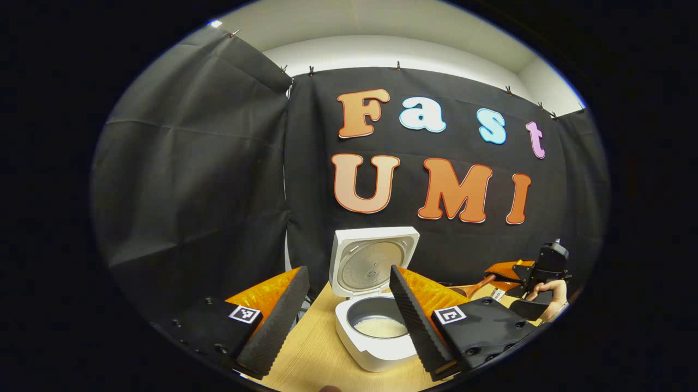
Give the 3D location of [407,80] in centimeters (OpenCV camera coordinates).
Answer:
(31.7, -72.4, 71.1)

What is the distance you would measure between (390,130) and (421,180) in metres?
0.301

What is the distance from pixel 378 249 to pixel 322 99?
905 millimetres

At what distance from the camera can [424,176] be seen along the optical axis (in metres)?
0.731

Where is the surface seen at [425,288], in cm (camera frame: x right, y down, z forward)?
(5.3, 7.3, 9.9)

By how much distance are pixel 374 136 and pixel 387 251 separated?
0.608 meters

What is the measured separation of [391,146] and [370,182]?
217 mm

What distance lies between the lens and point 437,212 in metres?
0.723

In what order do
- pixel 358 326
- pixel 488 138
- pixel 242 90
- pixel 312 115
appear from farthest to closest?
pixel 312 115 > pixel 488 138 > pixel 242 90 > pixel 358 326

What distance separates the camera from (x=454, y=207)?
2.297ft

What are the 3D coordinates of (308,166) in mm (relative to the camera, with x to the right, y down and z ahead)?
(-215, -185, 882)

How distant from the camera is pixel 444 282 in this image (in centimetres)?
72.3

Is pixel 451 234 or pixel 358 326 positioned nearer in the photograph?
pixel 358 326

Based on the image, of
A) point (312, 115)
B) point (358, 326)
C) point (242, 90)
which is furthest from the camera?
point (312, 115)

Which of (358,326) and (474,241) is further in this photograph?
(474,241)

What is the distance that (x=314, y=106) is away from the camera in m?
0.862

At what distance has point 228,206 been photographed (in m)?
0.539

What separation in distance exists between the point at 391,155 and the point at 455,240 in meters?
0.559

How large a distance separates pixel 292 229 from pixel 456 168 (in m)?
0.912

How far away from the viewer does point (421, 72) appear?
2.250ft

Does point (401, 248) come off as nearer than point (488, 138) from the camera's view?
Yes

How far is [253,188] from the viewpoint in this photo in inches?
26.57

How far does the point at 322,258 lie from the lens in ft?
3.033
